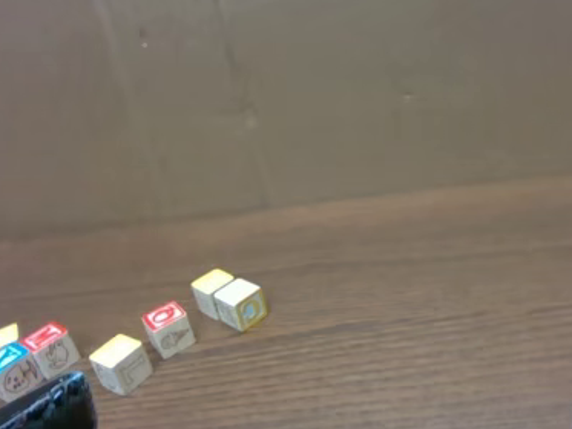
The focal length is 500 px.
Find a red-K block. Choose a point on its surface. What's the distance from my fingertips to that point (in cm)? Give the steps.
Where the fingertips would meet: at (330, 401), depth ≈ 9.5 cm
Red-K block: at (157, 319), depth ≈ 40.8 cm
Forward = object depth − fingertip depth = 40.8 − 9.5 = 31.3 cm
Right of the fingertips ≈ -14.3 cm
Down from the fingertips ≈ 4.8 cm
Straight-line distance = √(forward² + right² + down²) = √(31.3² + (-14.3)² + 4.8²) = 34.7 cm
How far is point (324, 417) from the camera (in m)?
0.324
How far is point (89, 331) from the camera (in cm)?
46.3
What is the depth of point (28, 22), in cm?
58.8
